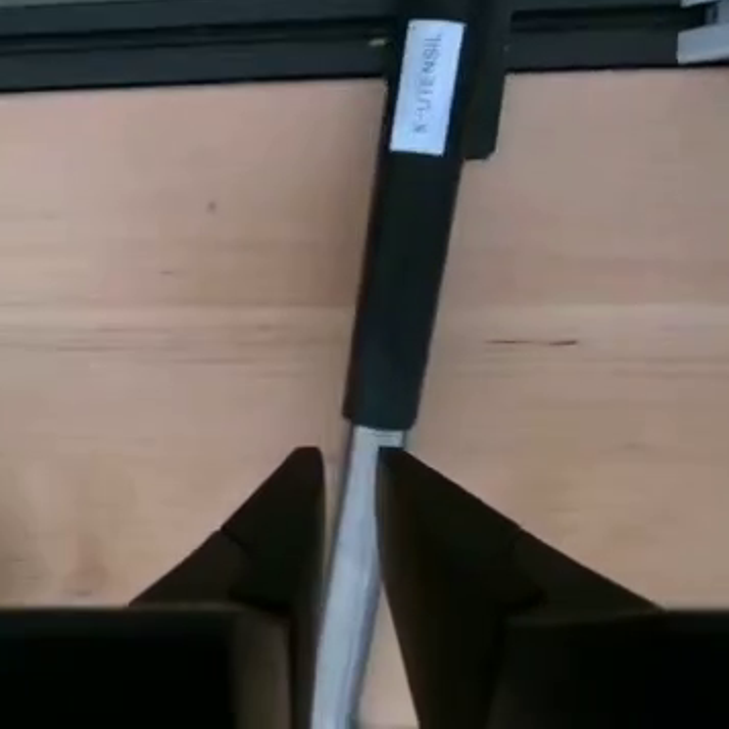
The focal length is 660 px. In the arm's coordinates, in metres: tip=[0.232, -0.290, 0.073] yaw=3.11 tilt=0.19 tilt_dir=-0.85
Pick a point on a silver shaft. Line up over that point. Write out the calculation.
Silver shaft: at (352, 597)
Going straight down, the gripper lands at: (363, 393)
Error right in the image ≈ -0.002 m
Error up in the image ≈ -0.059 m
Image right, in the arm's axes = (cos(yaw), sin(yaw)) = (cos(3.11), sin(3.11)) = (-1.000, 0.032)
Image up, in the arm's axes = (-sin(yaw), cos(yaw)) = (-0.032, -1.000)
Move = error right × image right + error up × image up = -0.002 × (-1.000, 0.032) + (-0.059) × (-0.032, -1.000) = (0.004, 0.059) m
New position = tip + move = (0.232, -0.290) + (0.004, 0.059) = (0.236, -0.231) m
Length of the move = √(0.004² + 0.059²) = 0.059 m
Lined up before moving (within 0.02 m)? 0.059 ≥ 0.02, so no
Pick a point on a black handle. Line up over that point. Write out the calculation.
Black handle: at (401, 205)
Going straight down, the gripper lands at: (363, 393)
Error right in the image ≈ 0.008 m
Error up in the image ≈ 0.046 m
Image right, in the arm's axes = (cos(yaw), sin(yaw)) = (cos(3.11), sin(3.11)) = (-1.000, 0.032)
Image up, in the arm's axes = (-sin(yaw), cos(yaw)) = (-0.032, -1.000)
Move = error right × image right + error up × image up = 0.008 × (-1.000, 0.032) + 0.046 × (-0.032, -1.000) = (-0.009, -0.046) m
New position = tip + move = (0.232, -0.290) + (-0.009, -0.046) = (0.223, -0.336) m
Length of the move = √((-0.009)² + (-0.046)²) = 0.047 m
Lined up before moving (within 0.02 m)? 0.047 ≥ 0.02, so no
